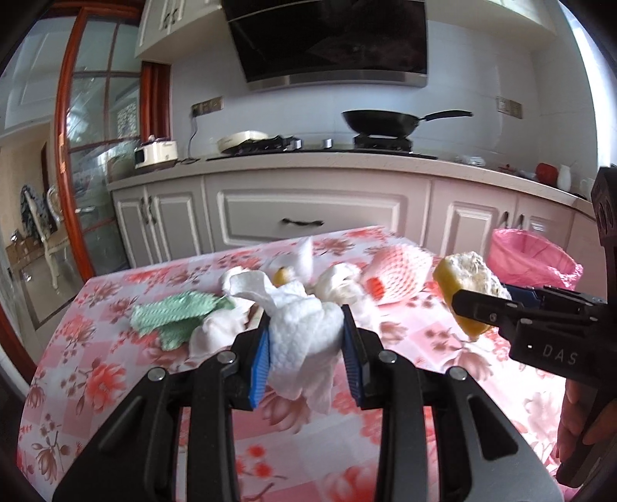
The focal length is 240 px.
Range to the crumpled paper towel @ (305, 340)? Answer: 10.0 centimeters
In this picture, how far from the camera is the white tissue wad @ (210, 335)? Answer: 22.9 centimeters
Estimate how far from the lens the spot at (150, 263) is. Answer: 107.0 centimeters
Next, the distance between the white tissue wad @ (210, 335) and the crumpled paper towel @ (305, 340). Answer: 17.1 centimeters
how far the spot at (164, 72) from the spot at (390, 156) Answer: 173.2 centimeters
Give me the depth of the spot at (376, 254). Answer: 32.5 centimeters
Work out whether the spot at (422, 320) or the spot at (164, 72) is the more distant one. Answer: The spot at (164, 72)
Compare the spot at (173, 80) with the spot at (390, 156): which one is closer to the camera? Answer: The spot at (390, 156)
